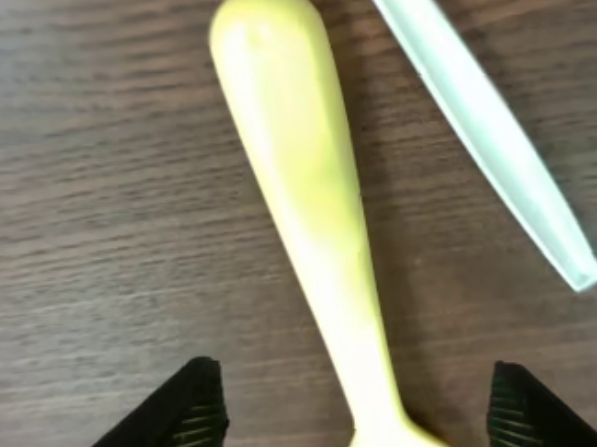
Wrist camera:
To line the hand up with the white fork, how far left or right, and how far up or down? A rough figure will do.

Right: 1 cm / up: 5 cm

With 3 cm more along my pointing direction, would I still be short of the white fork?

Yes

